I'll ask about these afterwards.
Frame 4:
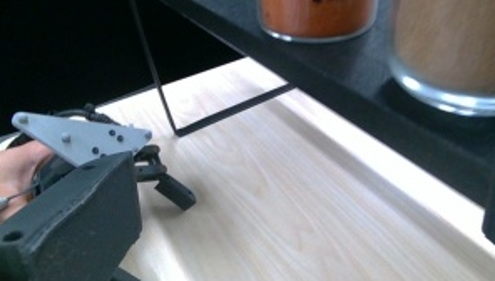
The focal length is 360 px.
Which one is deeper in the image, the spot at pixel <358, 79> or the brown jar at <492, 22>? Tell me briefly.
The farther one is the spot at pixel <358, 79>.
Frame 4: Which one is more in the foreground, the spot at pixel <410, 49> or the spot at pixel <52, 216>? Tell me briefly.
Closer: the spot at pixel <52, 216>
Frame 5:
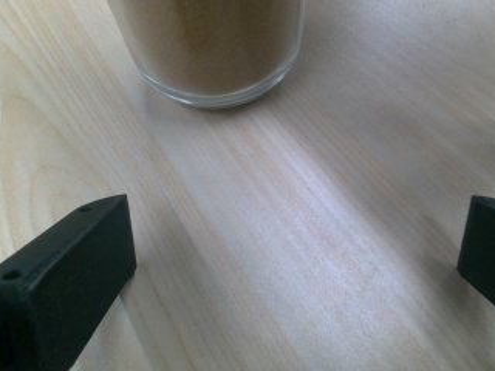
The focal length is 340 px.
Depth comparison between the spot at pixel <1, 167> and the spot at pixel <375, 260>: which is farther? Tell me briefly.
The spot at pixel <1, 167> sits farther back.
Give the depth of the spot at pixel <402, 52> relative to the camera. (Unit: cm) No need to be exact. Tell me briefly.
Roughly 17cm.
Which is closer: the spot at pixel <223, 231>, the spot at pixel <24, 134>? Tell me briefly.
Closer: the spot at pixel <223, 231>
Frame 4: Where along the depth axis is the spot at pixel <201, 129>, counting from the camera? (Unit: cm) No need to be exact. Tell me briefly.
That's 45cm.
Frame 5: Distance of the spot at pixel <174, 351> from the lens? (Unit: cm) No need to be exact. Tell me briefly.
It's roughly 12cm from the lens.
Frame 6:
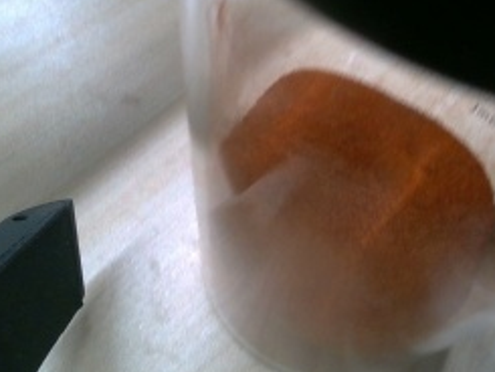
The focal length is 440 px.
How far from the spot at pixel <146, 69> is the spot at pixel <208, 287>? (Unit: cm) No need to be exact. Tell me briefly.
Looks like 9cm.
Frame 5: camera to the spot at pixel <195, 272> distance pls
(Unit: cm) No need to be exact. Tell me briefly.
Estimated at 13cm.
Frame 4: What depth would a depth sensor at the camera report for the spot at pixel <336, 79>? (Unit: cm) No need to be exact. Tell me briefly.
Close to 13cm.
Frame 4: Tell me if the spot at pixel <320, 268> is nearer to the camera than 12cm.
no
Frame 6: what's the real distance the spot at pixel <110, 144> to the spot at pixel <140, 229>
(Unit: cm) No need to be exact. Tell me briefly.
About 3cm apart.
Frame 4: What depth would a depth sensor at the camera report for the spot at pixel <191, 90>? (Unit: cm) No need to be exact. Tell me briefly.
It's roughly 52cm from the lens.
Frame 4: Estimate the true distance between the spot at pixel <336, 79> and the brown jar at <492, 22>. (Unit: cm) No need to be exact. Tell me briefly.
Straight line: 5cm.
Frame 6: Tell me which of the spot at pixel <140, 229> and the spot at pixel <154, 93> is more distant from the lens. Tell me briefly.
My answer is the spot at pixel <154, 93>.
